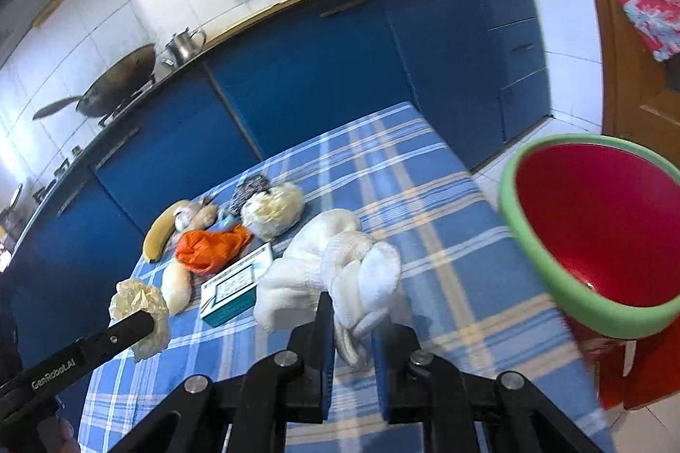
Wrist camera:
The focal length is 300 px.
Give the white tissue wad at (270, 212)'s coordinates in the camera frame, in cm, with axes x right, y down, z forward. (-8.4, -1.4, 29.4)
